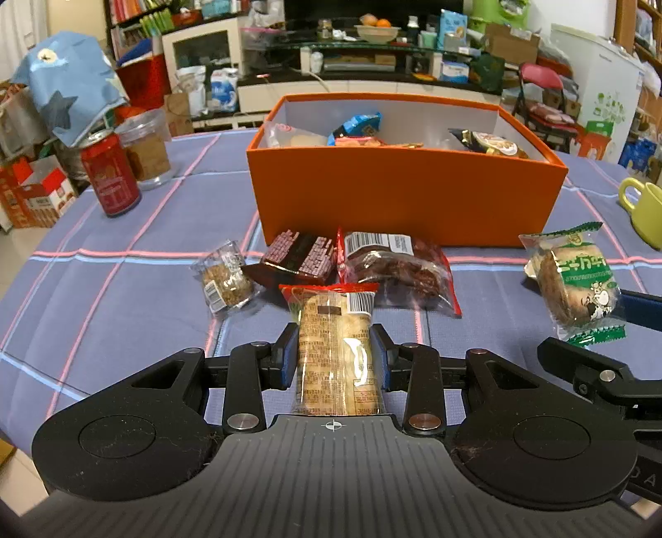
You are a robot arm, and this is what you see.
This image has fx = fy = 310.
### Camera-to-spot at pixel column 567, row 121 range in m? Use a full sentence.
Relative to the camera, the spot at pixel column 567, row 121 sits at a depth of 1.077 meters.

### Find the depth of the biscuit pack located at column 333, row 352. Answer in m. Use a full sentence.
In camera coordinates, the biscuit pack located at column 333, row 352 has a depth of 0.136 meters.

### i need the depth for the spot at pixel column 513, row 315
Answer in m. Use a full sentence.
Relative to the camera, the spot at pixel column 513, row 315 sits at a depth of 0.234 meters.

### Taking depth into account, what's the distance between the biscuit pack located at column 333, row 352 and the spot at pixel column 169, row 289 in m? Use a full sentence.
As the crow flies, the biscuit pack located at column 333, row 352 to the spot at pixel column 169, row 289 is 0.202 meters.

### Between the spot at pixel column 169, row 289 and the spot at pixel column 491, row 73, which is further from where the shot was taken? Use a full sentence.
Of the two, the spot at pixel column 491, row 73 and the spot at pixel column 169, row 289, the farther is the spot at pixel column 491, row 73.

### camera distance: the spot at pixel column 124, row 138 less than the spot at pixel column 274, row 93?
Yes.

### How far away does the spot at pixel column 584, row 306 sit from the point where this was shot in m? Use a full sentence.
Measured from the camera, the spot at pixel column 584, row 306 is 0.121 meters away.

